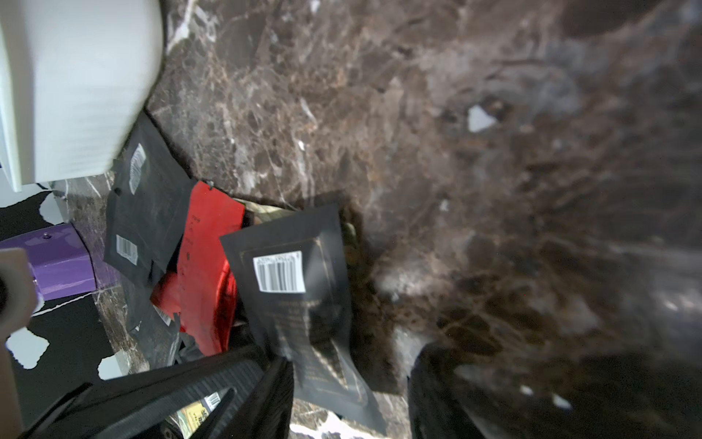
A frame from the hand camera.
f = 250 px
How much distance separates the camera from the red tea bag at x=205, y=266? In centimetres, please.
14.2 centimetres
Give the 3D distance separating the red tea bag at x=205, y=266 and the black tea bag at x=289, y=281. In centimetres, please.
6.9 centimetres
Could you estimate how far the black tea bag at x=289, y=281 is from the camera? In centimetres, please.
10.4 centimetres
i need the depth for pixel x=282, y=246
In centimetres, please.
10.2 centimetres
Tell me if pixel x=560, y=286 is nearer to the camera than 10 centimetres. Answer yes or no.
Yes
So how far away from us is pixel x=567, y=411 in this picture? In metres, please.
0.070 metres
